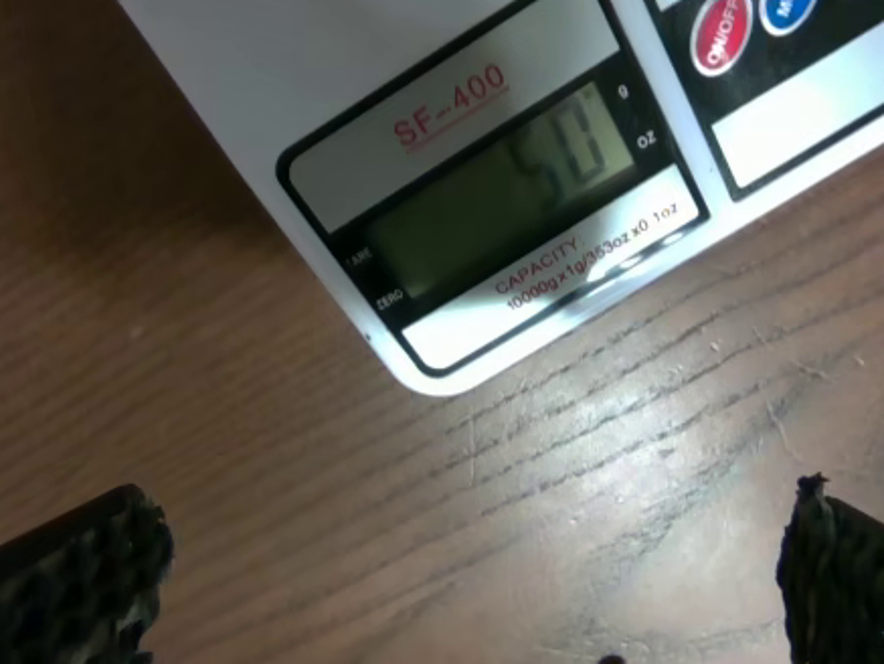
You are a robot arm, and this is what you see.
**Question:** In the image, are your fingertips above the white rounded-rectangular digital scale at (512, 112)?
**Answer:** No.

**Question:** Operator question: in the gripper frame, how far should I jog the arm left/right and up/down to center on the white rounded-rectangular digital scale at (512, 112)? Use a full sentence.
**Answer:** The sideways and vertical offset from the gripper's axis to the white rounded-rectangular digital scale at (512, 112) is 0.7 cm right and 5.0 cm up.

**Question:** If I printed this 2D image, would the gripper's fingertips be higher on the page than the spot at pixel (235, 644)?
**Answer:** Yes.

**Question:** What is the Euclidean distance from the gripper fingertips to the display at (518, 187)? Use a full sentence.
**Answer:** The distance separating the display at (518, 187) from the fingertips is 6.6 cm.

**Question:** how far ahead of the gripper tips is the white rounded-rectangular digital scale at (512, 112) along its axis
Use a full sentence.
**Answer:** Moving straight along its axis, the tool tip reaches the level of the white rounded-rectangular digital scale at (512, 112) after 5.6 cm.

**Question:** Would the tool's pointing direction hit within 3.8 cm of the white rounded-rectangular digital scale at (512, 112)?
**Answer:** no

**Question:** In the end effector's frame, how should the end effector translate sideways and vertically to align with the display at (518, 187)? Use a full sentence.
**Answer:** Aligning the claw with the display at (518, 187) in the tool frame takes 0.9 cm right and 3.6 cm up.

